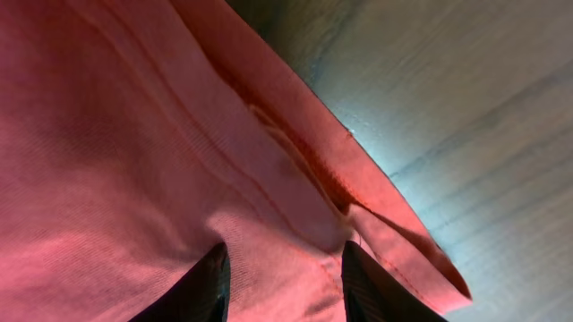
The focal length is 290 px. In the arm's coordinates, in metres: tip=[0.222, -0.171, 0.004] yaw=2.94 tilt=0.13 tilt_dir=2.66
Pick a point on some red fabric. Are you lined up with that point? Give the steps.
Red fabric: at (149, 173)
Where the gripper would land: (280, 244)
Gap right in the picture: about -0.040 m
Gap up in the picture: about 0.030 m
Picture right, in the arm's axes = (cos(yaw), sin(yaw)) = (cos(2.94), sin(2.94)) = (-0.980, 0.200)
Picture up, in the arm's axes = (-sin(yaw), cos(yaw)) = (-0.200, -0.980)
Move = gap right * picture right + gap up * picture up = -0.040 * (-0.980, 0.200) + 0.030 * (-0.200, -0.980) = (0.033, -0.037) m
Target = tip + move = (0.222, -0.171) + (0.033, -0.037) = (0.255, -0.208) m
Distance to move = sqrt(0.033^2 + (-0.037)^2) = 0.050 m
Lined up (within 0.02 m)? 0.050 >= 0.02, so no
